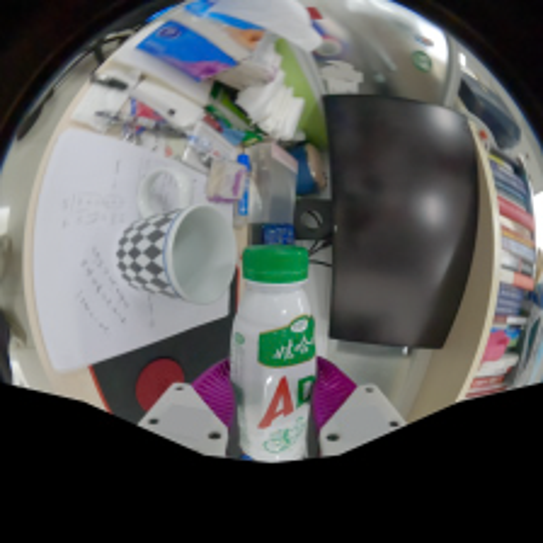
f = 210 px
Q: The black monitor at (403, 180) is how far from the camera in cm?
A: 30.9 cm
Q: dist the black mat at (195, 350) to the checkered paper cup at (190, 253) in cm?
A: 16.8 cm
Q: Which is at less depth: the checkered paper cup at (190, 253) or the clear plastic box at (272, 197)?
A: The checkered paper cup
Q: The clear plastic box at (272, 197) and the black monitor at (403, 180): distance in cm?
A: 24.9 cm
